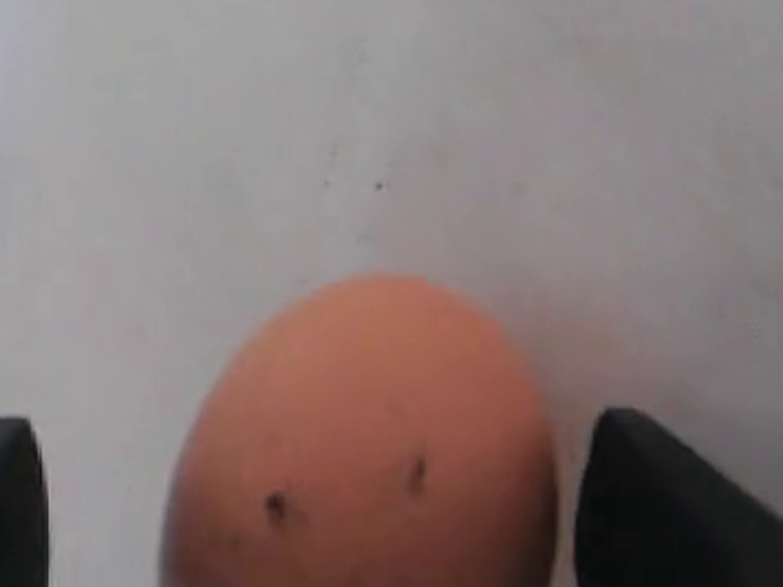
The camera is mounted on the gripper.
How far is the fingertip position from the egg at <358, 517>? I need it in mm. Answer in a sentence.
The egg at <358, 517> is located 23 millimeters from the end effector's fingertips.

